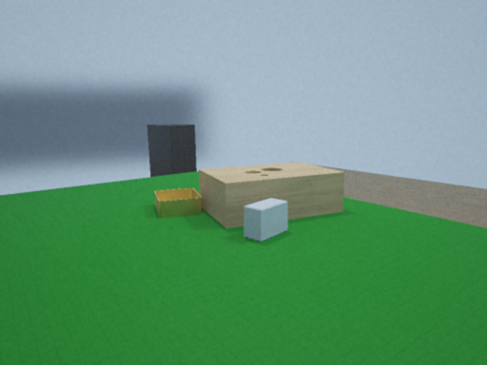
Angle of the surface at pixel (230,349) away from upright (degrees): 90
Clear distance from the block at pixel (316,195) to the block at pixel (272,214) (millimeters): 20
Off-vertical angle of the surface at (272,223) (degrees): 0
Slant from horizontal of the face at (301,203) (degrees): 90
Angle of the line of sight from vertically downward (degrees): 79
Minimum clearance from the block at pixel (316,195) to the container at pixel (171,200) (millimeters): 6
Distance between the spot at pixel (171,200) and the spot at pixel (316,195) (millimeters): 280
